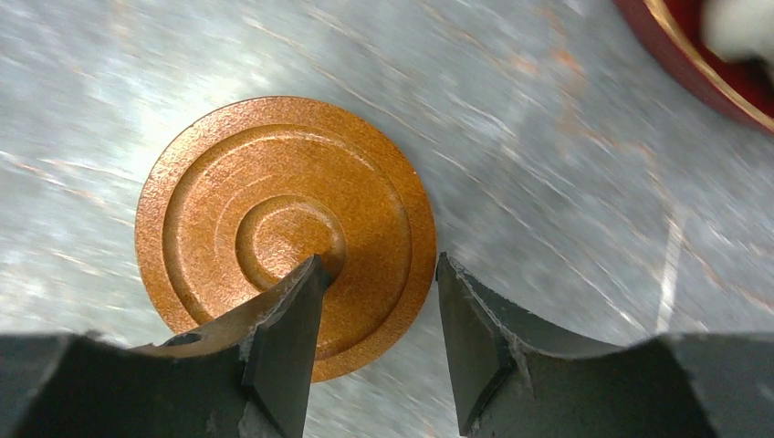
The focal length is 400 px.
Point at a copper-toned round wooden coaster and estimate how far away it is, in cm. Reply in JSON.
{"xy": [280, 184], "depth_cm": 14.2}
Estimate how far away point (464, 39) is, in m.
0.14
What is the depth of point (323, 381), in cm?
15.8
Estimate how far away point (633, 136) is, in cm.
15.3
